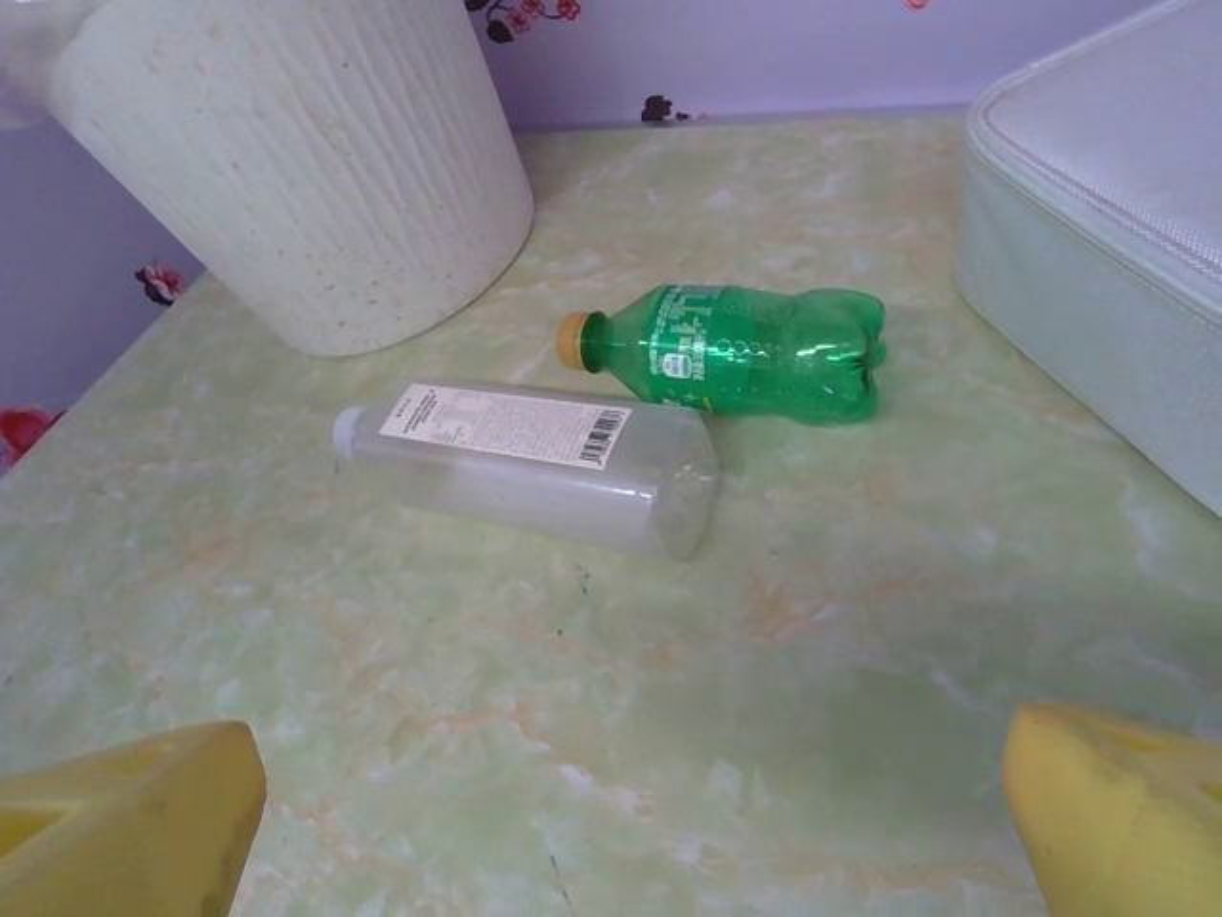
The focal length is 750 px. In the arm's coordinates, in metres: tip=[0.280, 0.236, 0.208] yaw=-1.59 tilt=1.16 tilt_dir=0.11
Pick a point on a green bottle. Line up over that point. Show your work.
Green bottle: pixel (743, 356)
Going straight down, the gripper lands: below the picture
Error right in the picture ≈ 0.015 m
Error up in the picture ≈ 0.208 m
Picture right, in the arm's axes = (cos(yaw), sin(yaw)) = (cos(-1.59), sin(-1.59)) = (-0.019, -1.000)
Picture up, in the arm's axes = (-sin(yaw), cos(yaw)) = (1.000, -0.019)
Move = error right * picture right + error up * picture up = 0.015 * (-0.019, -1.000) + 0.208 * (1.000, -0.019) = (0.208, -0.019) m
New position = tip + move = (0.280, 0.236) + (0.208, -0.019) = (0.488, 0.217) m
Length of the move = sqrt(0.208^2 + (-0.019)^2) = 0.209 m
Already lined up (within 0.02 m)? 0.209 >= 0.02, so no
